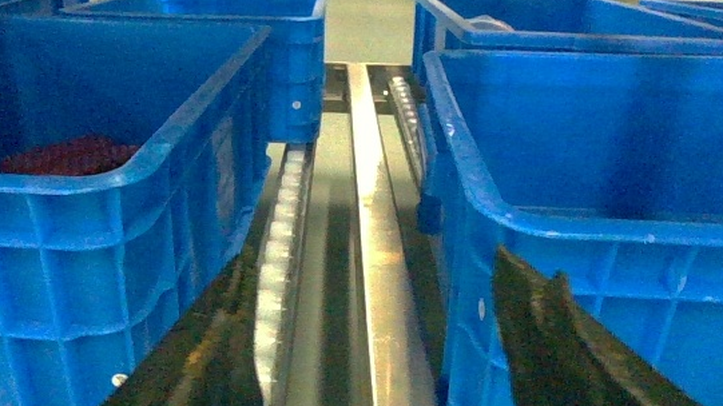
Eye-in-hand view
(1) Horizontal alignment with the neighbour blue crate seen at (38,285) requires moving which way, left or right?
Solution: left
(2) Along the gripper's pointing direction, how far is the fingertip plane from the neighbour blue crate seen at (38,285)?
Solution: approx. 97 mm
(3) In its own camera frame, must the tool tip rise or drop to point straight at the neighbour blue crate seen at (38,285)?
Solution: down
